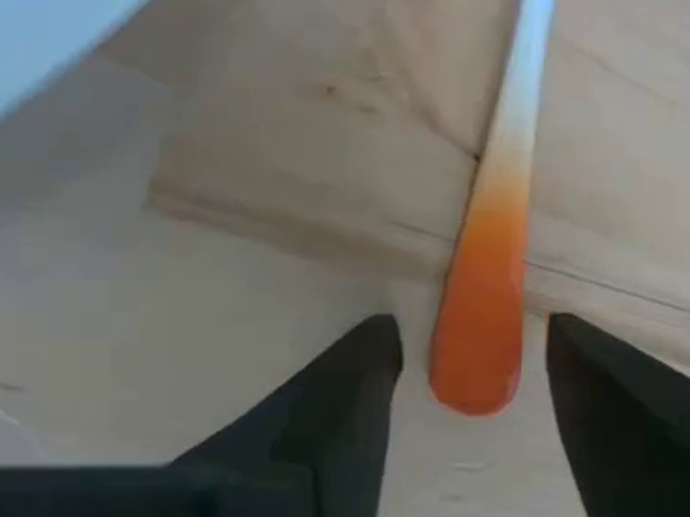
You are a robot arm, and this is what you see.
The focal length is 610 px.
measured depth of the thin white-shafted utensil at pixel (531, 21) (centimeters): 10.0
depth reading for point (210, 416) (centimeters): 11.2
lens-to-point (15, 193) distance (centimeters): 9.9
point (531, 268) camera distance (centimeters): 11.2
front-most of point (419, 399), point (627, 347): point (627, 347)
point (162, 27) distance to camera (centimeters): 9.5
